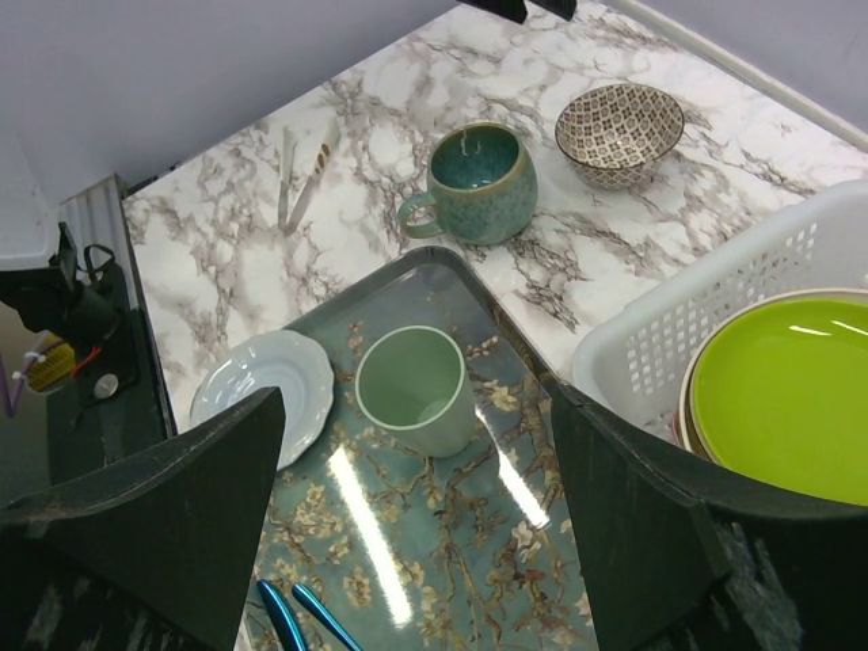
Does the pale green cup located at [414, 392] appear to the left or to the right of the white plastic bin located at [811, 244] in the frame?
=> Left.
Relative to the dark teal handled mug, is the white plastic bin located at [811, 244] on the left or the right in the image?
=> Right.
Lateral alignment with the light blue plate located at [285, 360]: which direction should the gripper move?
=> Left.
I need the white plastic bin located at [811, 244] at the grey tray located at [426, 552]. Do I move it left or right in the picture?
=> Left.
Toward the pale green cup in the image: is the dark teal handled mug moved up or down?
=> Down.
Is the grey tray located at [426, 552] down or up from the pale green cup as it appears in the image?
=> Down.
